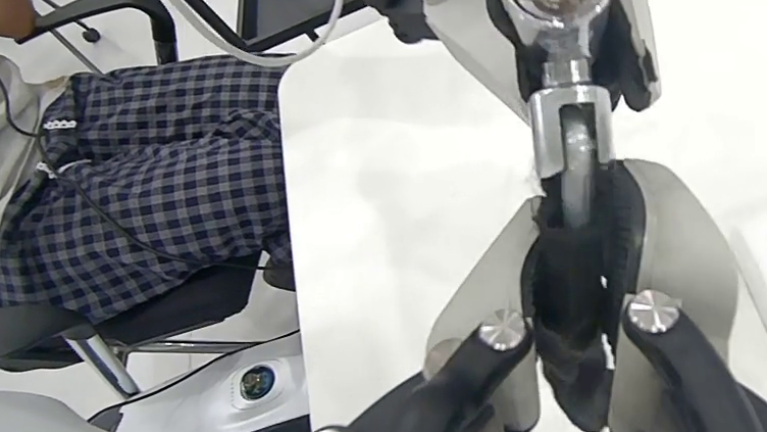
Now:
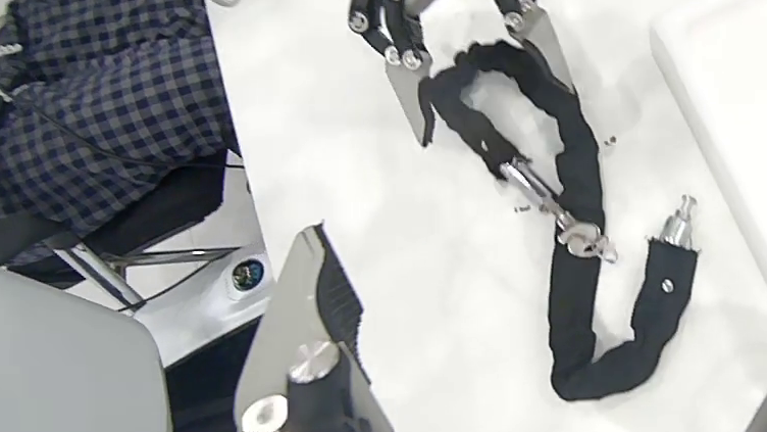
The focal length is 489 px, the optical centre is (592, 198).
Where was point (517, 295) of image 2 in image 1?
out of view
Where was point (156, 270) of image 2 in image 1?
[157, 356]
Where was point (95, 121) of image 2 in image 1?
[140, 212]
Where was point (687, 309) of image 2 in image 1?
out of view
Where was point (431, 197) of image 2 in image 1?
hidden
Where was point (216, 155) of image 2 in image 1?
[250, 256]
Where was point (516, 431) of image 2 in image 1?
out of view
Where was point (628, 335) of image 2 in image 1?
out of view
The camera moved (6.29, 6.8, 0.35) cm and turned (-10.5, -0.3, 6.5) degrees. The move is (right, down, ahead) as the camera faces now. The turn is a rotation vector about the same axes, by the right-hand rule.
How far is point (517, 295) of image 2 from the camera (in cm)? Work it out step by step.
Same point in image 1: out of view, so can't triangulate
Estimated depth ≈ 35.1 cm
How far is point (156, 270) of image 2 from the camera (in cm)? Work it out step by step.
Same point in image 1: (157, 356)
Lens distortion: too large to triangulate
Estimated depth ≈ 76.5 cm
